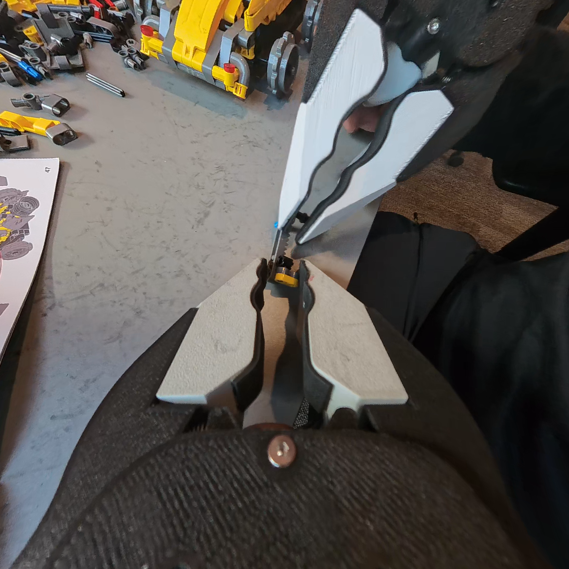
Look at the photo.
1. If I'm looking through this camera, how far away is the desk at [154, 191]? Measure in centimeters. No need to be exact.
approximately 16 cm
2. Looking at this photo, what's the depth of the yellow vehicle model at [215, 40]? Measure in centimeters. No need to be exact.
approximately 17 cm
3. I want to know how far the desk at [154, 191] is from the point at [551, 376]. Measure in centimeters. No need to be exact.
approximately 28 cm
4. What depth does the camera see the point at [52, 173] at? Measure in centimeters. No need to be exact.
approximately 16 cm
